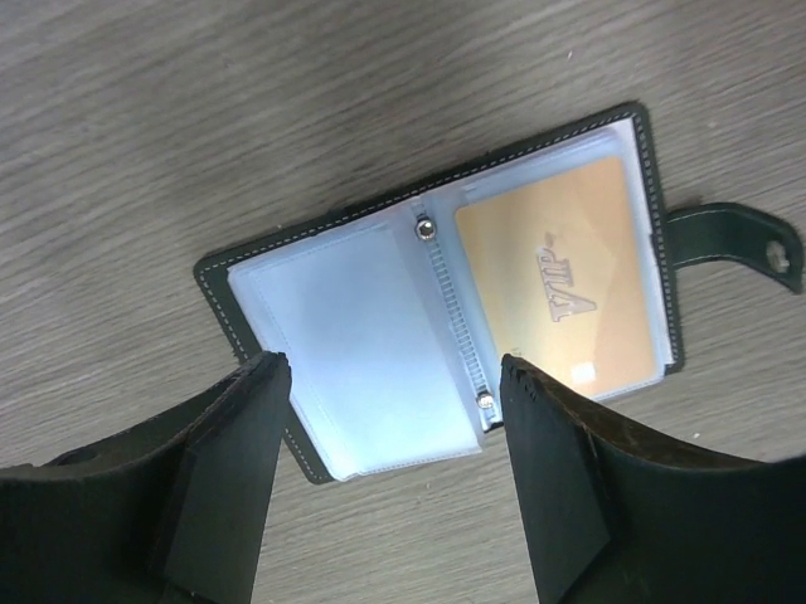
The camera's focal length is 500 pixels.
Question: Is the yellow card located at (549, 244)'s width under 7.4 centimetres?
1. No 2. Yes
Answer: 2

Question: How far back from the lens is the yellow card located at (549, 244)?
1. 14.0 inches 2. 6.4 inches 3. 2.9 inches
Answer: 2

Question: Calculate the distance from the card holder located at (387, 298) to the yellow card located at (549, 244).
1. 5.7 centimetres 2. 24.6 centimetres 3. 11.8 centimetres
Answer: 1

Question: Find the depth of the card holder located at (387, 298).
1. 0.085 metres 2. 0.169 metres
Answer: 2

